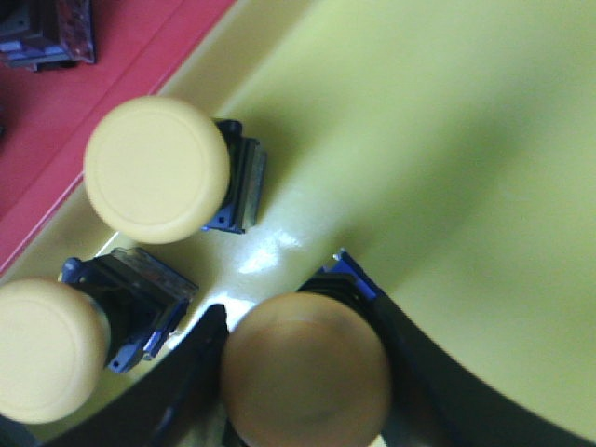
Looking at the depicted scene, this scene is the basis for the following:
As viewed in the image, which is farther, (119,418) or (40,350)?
(40,350)

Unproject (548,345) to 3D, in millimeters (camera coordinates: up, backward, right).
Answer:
(-50, -176, 95)

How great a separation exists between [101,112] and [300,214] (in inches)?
3.30

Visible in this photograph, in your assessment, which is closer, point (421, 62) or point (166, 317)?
point (166, 317)

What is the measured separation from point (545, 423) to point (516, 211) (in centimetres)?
12.7

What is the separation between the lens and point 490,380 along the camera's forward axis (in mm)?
178

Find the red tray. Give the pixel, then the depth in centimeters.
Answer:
(113, 66), 19.6 centimeters

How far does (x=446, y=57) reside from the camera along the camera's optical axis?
181 millimetres

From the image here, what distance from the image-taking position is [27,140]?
0.200 m

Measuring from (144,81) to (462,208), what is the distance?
0.129 m

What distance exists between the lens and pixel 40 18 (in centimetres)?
16.7

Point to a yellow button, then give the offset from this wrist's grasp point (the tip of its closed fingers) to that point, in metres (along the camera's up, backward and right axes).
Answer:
[305,372], offset (0.001, 0.029, 0.000)

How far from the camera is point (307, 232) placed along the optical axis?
18.6 centimetres

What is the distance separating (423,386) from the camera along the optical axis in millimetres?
75

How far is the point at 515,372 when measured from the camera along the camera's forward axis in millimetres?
177

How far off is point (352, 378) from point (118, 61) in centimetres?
16.9

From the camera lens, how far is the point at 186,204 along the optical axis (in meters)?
0.117

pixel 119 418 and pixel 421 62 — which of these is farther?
pixel 421 62

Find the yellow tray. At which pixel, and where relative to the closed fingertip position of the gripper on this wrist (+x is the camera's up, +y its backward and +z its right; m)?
(447, 139), offset (0.061, -0.063, 0.057)

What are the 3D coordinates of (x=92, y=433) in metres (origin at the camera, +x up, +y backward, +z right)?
(-0.031, -0.064, -0.029)
